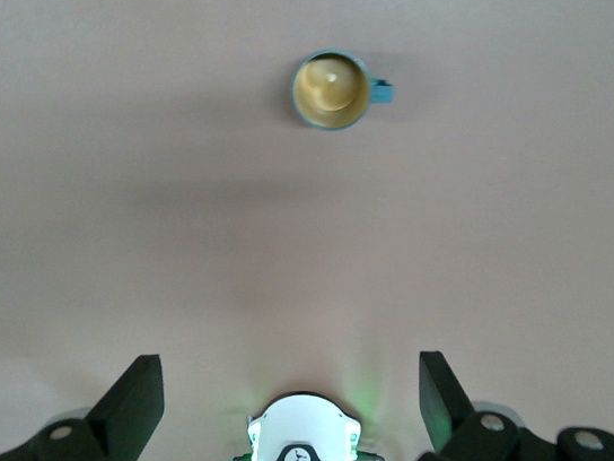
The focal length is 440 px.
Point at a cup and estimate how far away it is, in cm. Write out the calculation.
Position in the image: (335, 89)
Edge pixels: (311, 124), (362, 62)
Span in the image = sqrt((362 - 311)^2 + (124 - 62)^2) = 80 px
Real span: about 9.1 cm
Distance = focal length * real span / span in the image = 440 * 9.1 / 80 = 50.0 cm
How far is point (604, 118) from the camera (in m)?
0.538
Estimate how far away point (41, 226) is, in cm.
61.4
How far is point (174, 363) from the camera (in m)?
0.698
